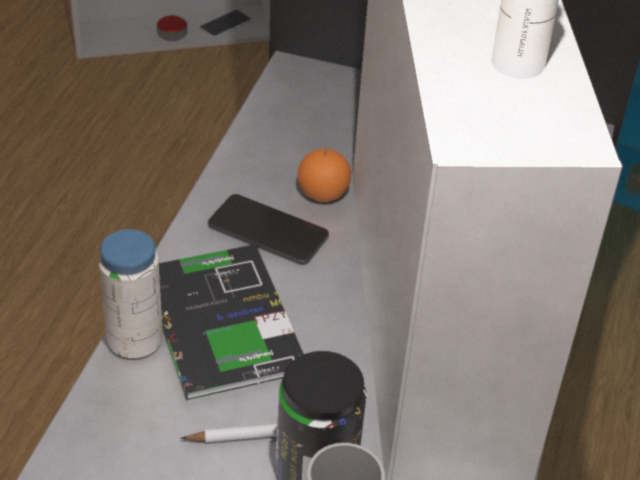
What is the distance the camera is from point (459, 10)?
1177 millimetres

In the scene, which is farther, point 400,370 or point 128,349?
point 128,349

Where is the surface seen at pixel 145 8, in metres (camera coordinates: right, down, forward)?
(-0.497, -0.659, 3.492)

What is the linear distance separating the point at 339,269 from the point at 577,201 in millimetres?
561

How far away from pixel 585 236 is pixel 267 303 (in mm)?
524

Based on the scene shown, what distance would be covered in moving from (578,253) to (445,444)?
28.5 cm

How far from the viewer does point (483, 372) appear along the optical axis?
3.885ft

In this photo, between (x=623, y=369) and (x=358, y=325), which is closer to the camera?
(x=358, y=325)

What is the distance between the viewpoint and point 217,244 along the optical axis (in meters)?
1.58

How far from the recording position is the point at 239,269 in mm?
1533

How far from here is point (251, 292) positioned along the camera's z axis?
59.25 inches

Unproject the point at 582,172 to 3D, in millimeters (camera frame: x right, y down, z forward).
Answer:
(217, -56, 1016)

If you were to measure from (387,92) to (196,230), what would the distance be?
40.3 cm

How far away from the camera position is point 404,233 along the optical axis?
1175 mm

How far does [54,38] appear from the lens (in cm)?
343.0

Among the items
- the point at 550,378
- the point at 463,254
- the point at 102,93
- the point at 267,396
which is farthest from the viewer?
the point at 102,93

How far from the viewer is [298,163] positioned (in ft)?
5.61

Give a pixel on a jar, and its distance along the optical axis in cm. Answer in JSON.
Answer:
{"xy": [131, 293], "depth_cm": 135.4}
